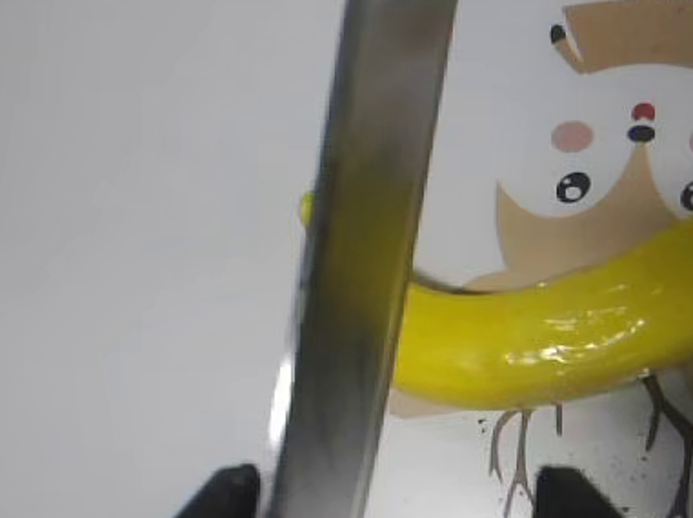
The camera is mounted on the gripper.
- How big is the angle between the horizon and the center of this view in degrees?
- Around 63°
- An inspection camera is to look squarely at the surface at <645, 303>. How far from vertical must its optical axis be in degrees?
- Around 8°
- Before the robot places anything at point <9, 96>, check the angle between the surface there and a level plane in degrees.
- Around 0°
